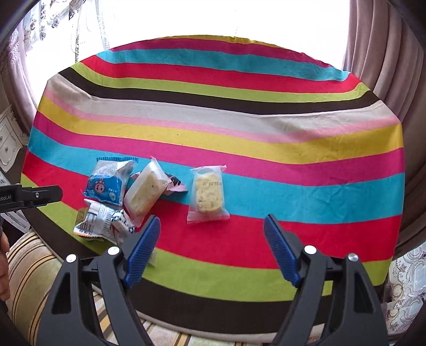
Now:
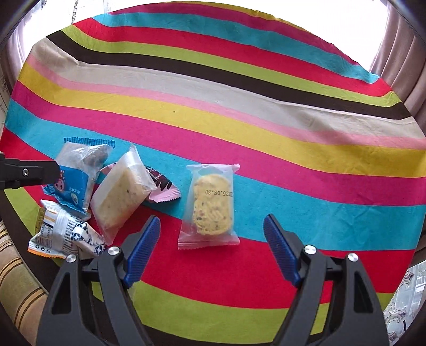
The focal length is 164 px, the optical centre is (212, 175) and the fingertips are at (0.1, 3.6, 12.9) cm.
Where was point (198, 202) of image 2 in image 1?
[198, 191]
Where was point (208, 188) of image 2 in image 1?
[205, 181]
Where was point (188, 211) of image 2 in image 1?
[193, 198]
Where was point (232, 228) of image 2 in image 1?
[223, 206]
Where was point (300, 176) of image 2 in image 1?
[276, 169]
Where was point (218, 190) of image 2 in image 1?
[211, 182]
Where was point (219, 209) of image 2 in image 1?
[213, 193]
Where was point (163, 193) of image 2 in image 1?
[175, 187]
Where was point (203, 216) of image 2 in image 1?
[203, 199]
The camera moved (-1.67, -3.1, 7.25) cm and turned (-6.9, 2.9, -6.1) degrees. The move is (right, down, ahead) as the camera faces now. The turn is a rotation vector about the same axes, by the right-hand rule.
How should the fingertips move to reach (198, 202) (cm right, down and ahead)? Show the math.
Same point in image 1: (198, 191)
Lens distortion: small
With the camera's turn undone = (198, 191) rotated by (6.9, -2.9, 6.1) degrees = (189, 169)
Shift in y = 169 − 202 = -33 px
Pixels from centre = 169 − 175 = -6 px
Depth = (focal length × move down − pixels from centre × move ahead) / shift = (164 × (-3.1) − (-6) × 7.25) / (-33) = (-508.4 − (-43.5)) / (-33) = -464.9 / (-33) = 14.1 cm
Right of the camera = (x − centre x) × depth / focal length = (198 − 212) × 14.1 / 164 = -1.2 cm
Down from the camera = (y − centre y) × depth / focal length = (202 − 175) × 14.1 / 164 = 2.3 cm
Offset = (right, down, depth) − fingertips = (-1.2, 2.3, 14.1) − (0.1, 3.6, 12.9) = (-1.3, -1.3, 1.2) cm
Between the fingers? maybe
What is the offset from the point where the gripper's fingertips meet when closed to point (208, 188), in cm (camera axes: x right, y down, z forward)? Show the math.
Same point in image 1: (205, 181)
Lens distortion: small
With the camera's turn undone = (205, 181) rotated by (6.9, -2.9, 6.1) degrees = (197, 160)
Shift in y = 160 − 188 = -28 px
Pixels from centre = 160 − 175 = -15 px
Depth = (focal length × move down − pixels from centre × move ahead) / shift = (164 × (-3.1) − (-15) × 7.25) / (-28) = (-508.4 − (-108.75)) / (-28) = -399.65 / (-28) = 14.3 cm
Right of the camera = (x − centre x) × depth / focal length = (208 − 212) × 14.3 / 164 = -0.3 cm
Down from the camera = (y − centre y) × depth / focal length = (188 − 175) × 14.3 / 164 = 1.1 cm
Offset = (right, down, depth) − fingertips = (-0.3, 1.1, 14.3) − (0.1, 3.6, 12.9) = (-0.4, -2.5, 1.4) cm
Between the fingers? no
